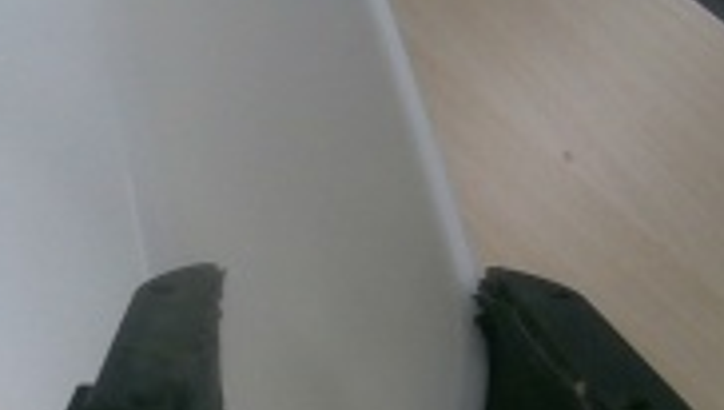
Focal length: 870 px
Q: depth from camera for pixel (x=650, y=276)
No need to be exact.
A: 259 millimetres
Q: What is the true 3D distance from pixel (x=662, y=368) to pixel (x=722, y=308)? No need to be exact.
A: 34 millimetres
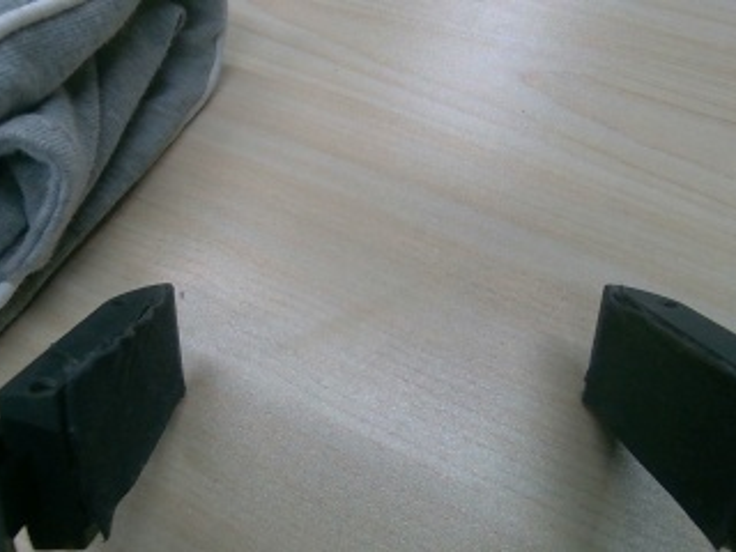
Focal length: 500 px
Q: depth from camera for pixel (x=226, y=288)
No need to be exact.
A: 117 millimetres
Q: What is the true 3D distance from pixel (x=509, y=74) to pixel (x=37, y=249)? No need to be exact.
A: 136 millimetres
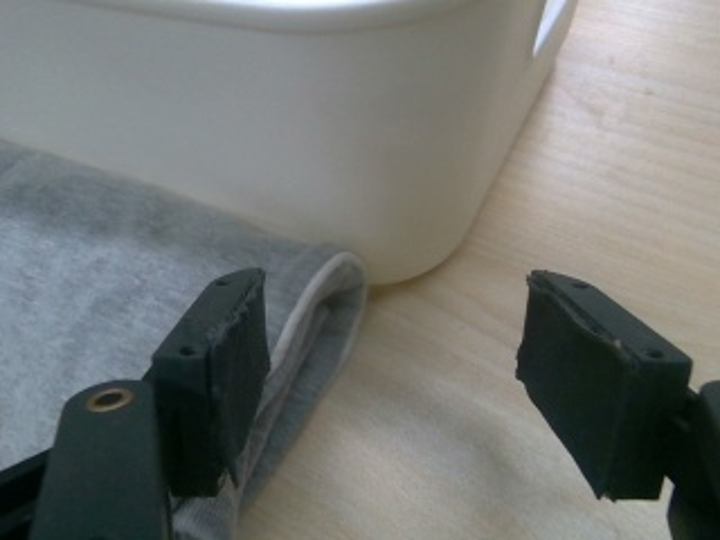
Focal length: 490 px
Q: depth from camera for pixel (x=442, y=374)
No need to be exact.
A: 142 millimetres
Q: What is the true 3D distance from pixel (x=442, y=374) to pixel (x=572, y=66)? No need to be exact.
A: 161 millimetres
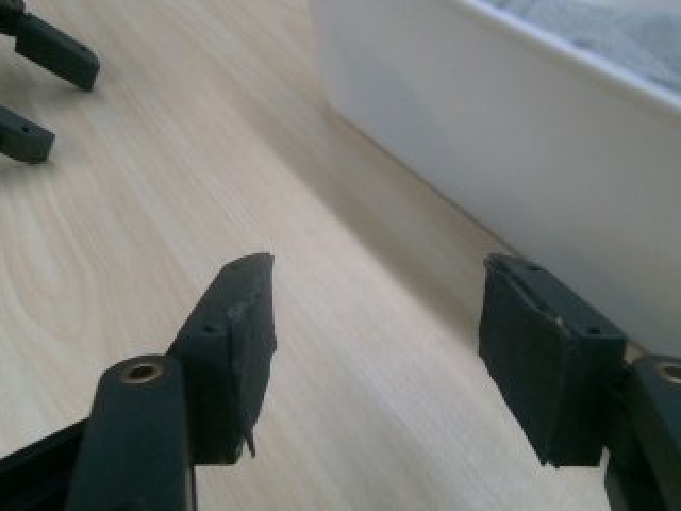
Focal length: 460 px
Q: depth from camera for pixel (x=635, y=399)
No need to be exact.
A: 65 millimetres
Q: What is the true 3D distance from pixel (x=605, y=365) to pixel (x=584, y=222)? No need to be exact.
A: 89 millimetres
